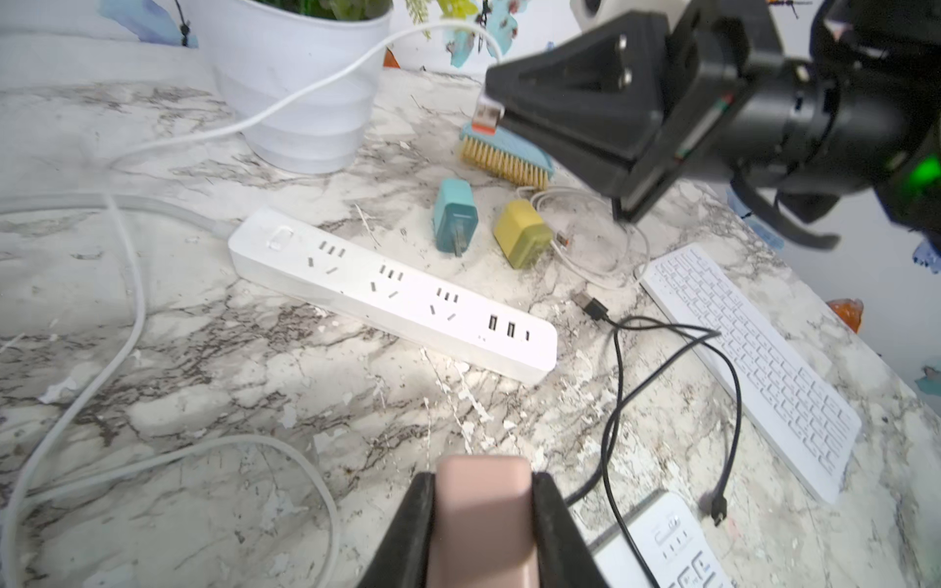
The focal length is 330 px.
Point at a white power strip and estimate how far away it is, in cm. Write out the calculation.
Pixel: (392, 295)
Endpoints: (233, 233), (556, 365)
Apparent size = √((556 − 233)² + (365 − 233)²) = 349 px
Real size ≈ 22.5 cm
Distance from the camera = focal length × real size / apparent size = 330 × 22.5 / 349 = 21.3 cm
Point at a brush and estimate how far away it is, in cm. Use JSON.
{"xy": [506, 153], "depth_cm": 39.3}
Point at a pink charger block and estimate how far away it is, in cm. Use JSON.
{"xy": [481, 514], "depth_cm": 7.4}
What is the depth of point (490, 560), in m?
0.072
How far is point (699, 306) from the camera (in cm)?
36.7
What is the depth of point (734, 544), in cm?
23.5
